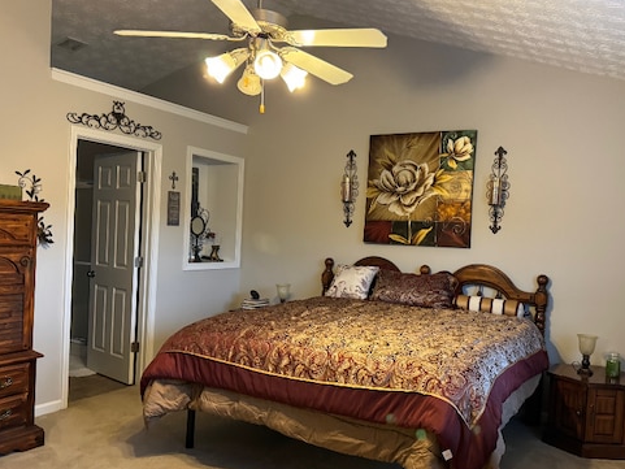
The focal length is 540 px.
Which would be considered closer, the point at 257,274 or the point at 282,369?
the point at 282,369

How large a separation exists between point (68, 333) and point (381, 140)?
9.85 ft

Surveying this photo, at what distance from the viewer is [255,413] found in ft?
9.70

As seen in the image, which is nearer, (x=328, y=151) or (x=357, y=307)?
(x=357, y=307)

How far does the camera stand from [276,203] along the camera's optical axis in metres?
5.56

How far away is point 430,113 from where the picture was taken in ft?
15.3

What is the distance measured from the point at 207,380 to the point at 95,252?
8.67ft

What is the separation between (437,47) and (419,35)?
19 cm

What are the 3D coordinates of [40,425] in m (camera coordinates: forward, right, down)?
(3.78, -1.83, 1.29)

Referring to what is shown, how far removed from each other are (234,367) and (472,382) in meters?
1.27

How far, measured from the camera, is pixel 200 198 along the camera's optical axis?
589cm

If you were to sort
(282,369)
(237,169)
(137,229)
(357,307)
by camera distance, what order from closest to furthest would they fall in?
(282,369) → (357,307) → (137,229) → (237,169)

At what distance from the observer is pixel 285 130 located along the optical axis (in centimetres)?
550

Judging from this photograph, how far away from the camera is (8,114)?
3.74 metres

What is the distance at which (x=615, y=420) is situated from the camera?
3364mm

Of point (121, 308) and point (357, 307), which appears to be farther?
point (121, 308)

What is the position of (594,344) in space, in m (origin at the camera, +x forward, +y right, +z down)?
(3.69, 1.98, 0.78)

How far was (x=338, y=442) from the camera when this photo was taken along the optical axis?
2.69 m

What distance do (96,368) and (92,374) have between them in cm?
7

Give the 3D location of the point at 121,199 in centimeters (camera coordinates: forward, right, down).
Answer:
(496, -169, -31)

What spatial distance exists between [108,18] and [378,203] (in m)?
2.83

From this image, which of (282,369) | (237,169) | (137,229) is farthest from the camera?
(237,169)

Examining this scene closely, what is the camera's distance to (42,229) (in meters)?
3.96
